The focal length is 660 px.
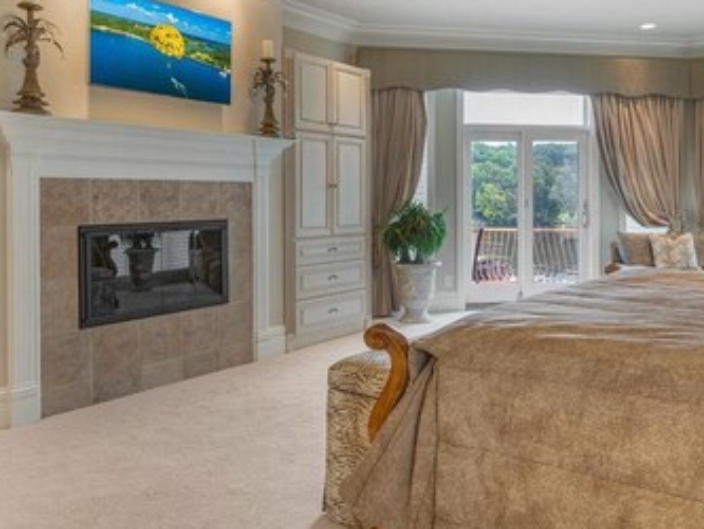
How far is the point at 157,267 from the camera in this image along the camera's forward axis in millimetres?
4138

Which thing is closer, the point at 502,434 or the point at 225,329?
the point at 502,434

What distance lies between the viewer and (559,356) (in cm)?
161

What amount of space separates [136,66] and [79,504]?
2439 mm

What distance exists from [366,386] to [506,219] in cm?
475

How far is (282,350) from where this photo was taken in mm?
4986

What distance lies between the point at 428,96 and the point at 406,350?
504cm

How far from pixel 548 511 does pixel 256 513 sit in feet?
4.13

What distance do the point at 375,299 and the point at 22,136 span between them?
3.51 meters

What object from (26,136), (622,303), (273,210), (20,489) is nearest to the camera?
(622,303)

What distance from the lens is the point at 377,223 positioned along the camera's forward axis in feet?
20.4

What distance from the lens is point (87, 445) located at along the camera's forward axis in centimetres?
324

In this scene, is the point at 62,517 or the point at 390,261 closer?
the point at 62,517

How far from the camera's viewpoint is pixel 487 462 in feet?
5.46

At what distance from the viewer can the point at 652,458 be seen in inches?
55.7

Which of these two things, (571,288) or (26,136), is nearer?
(571,288)

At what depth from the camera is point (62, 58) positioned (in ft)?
12.1

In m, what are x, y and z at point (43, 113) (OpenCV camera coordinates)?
(-1.53, -0.77, 3.48)

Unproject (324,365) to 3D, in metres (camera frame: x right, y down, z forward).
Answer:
(-0.17, 0.68, 4.64)

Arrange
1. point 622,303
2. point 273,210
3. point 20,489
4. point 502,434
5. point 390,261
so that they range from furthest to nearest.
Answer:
point 390,261 > point 273,210 > point 20,489 > point 622,303 > point 502,434

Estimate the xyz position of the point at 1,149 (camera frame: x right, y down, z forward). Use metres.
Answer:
(-1.71, -0.58, 3.45)

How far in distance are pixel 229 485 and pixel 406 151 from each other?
160 inches

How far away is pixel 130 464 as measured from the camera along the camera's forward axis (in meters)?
2.99
